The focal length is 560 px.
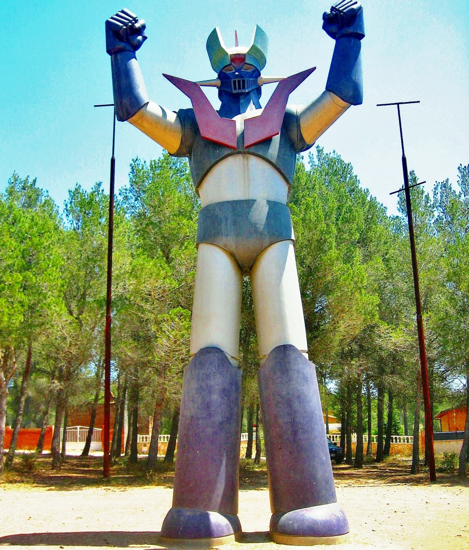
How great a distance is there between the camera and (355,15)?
539 cm

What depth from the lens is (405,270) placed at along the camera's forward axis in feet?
56.7

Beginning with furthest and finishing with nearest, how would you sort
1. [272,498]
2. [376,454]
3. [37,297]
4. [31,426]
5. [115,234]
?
[31,426] > [376,454] > [115,234] > [37,297] > [272,498]

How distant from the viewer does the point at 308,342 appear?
13.9 meters

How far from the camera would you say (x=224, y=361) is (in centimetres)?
510

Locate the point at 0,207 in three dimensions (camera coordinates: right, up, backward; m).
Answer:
(-5.63, 1.64, -13.49)

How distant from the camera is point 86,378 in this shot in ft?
62.3

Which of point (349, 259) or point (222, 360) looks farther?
point (349, 259)

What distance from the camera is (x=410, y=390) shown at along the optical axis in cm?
1761

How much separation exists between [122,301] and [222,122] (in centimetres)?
1045

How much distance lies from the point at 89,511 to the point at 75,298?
924cm

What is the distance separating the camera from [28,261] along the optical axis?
1365cm

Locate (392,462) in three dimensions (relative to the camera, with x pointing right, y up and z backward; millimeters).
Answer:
(5921, -7051, -21000)

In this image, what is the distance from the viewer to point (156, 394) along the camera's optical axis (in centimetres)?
1402

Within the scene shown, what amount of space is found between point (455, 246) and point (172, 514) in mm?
12238

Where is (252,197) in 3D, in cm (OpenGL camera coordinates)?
(18, 75, -548)

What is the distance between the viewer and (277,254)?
17.6 ft

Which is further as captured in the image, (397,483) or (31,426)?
(31,426)

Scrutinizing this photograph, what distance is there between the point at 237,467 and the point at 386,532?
196 centimetres

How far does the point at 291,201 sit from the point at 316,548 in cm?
1275

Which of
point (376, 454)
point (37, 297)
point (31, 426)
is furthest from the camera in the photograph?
point (31, 426)

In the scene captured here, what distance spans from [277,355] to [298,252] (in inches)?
364

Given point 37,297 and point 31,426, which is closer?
point 37,297
